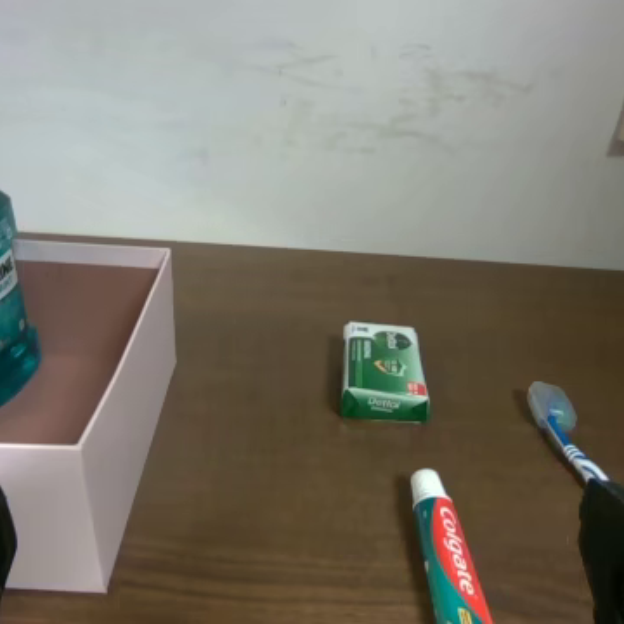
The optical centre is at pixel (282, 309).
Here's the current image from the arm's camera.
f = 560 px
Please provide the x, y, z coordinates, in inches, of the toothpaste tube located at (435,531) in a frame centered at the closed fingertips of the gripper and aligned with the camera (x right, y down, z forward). [3.0, 2.9, 7.2]
